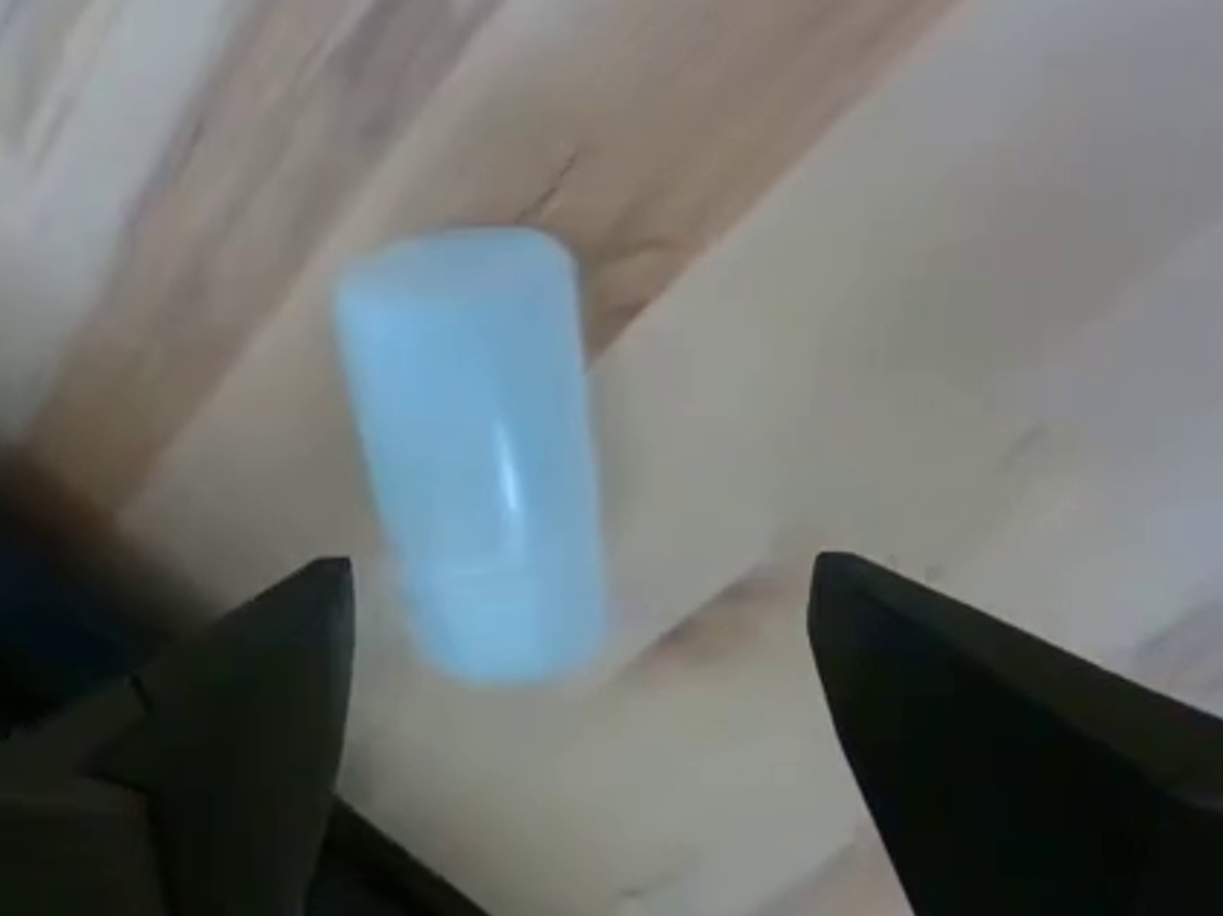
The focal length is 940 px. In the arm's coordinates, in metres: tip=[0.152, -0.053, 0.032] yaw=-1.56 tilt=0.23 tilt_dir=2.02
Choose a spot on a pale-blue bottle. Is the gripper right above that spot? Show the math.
Pale-blue bottle: pixel (472, 446)
Where the gripper would land: (622, 421)
Offset right in the picture ≈ -0.019 m
Offset up in the picture ≈ 0.006 m (measured in the arm's xy plane; from this camera angle, the point appears below the landing spot)
Picture right, in the arm's axes = (cos(yaw), sin(yaw)) = (cos(-1.56), sin(-1.56)) = (0.011, -1.000)
Picture up, in the arm's axes = (-sin(yaw), cos(yaw)) = (1.000, 0.011)
Move = offset right × picture right + offset up × picture up = -0.019 × (0.011, -1.000) + 0.006 × (1.000, 0.011) = (0.006, 0.019) m
Goal = tip + move = (0.152, -0.053) + (0.006, 0.019) = (0.158, -0.034) m
Length of the move = √(0.006² + 0.019²) = 0.01992 m
Lined up (within 0.02 m)? 0.01992 < 0.02, so yes
